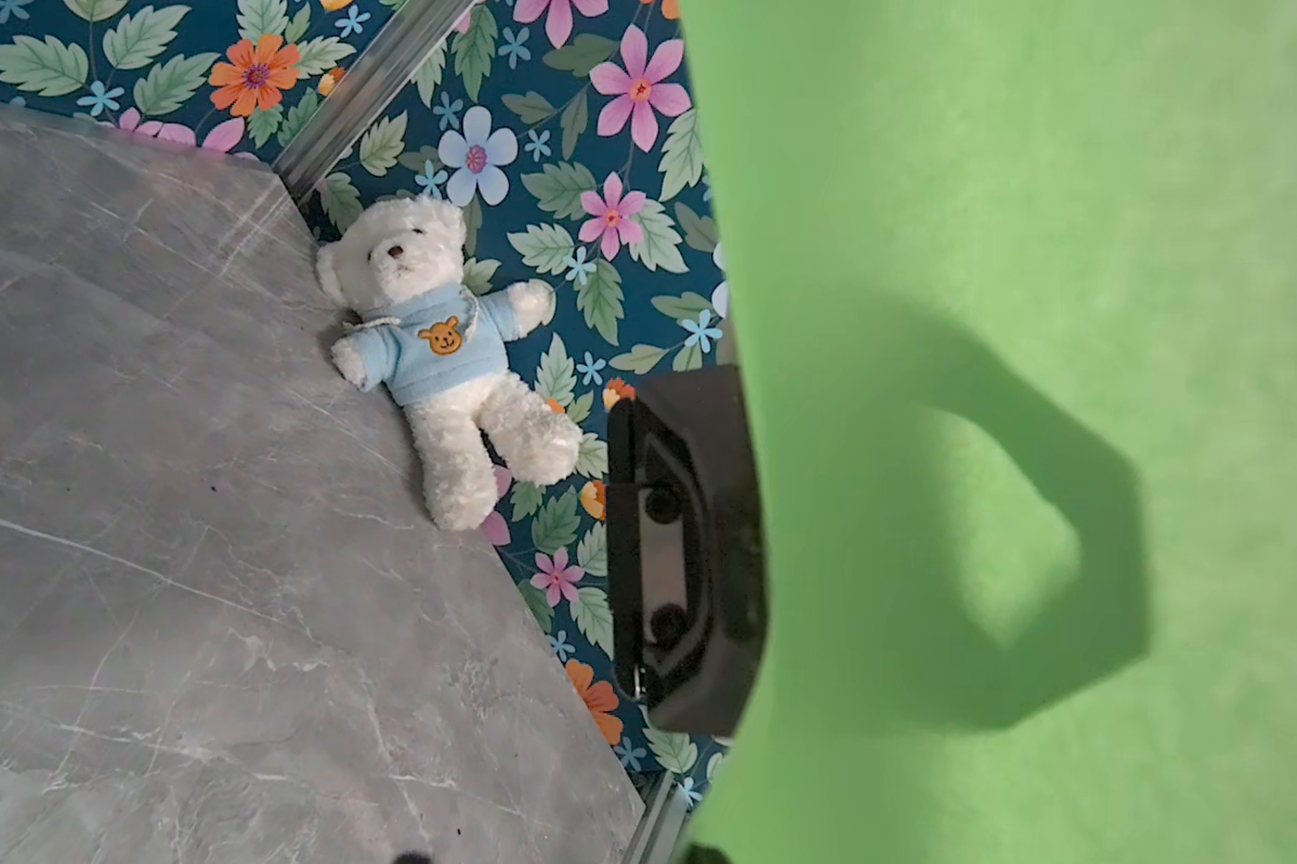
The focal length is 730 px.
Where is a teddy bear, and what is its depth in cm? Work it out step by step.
Position in the image: (427, 340)
Opposite edges: (368, 207), (543, 484)
Apparent size = √((543 - 368)² + (484 - 207)²) = 328 px
True size ≈ 30.5 cm
Depth = focal length · true size / apparent size = 730 · 30.5 / 328 = 67.9 cm
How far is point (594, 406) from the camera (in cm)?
75.2
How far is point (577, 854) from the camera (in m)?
0.625
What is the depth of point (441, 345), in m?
0.689
